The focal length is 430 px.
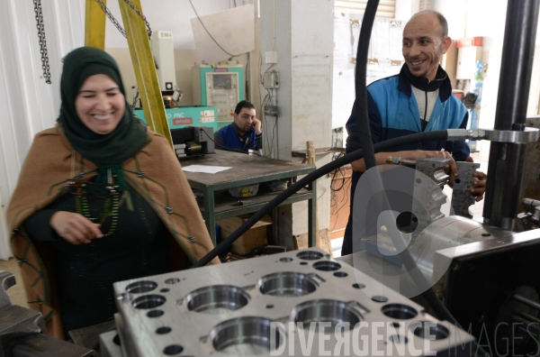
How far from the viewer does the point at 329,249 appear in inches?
116

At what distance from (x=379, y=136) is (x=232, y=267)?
0.95 metres

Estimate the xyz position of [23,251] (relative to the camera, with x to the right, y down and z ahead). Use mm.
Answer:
(-641, 189, 1117)

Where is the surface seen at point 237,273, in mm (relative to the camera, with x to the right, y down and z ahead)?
(-35, 102, 459)

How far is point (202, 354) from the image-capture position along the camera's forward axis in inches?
13.2

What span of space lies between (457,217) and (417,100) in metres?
0.80

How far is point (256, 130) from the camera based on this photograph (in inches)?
127

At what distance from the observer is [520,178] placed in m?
0.57

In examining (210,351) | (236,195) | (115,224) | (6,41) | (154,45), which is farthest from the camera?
(154,45)

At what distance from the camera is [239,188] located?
7.17 feet

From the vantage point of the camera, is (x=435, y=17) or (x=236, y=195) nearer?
(x=435, y=17)

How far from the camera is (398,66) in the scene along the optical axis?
4.16m

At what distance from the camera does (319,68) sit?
2617mm

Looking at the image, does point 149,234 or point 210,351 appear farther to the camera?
point 149,234

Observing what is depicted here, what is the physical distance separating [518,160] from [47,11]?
113 inches

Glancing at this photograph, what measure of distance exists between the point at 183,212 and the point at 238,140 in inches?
80.3

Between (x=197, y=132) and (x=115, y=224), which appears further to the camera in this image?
(x=197, y=132)

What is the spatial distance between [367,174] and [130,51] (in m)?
1.59

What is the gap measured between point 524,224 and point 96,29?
1584mm

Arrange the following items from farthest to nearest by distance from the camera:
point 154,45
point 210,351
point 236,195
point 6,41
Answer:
point 154,45 > point 6,41 > point 236,195 > point 210,351

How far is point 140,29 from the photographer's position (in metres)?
1.79

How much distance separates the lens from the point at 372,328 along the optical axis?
362mm

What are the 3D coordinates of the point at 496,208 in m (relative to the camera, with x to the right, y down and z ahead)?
(0.32, 0.04, 0.60)
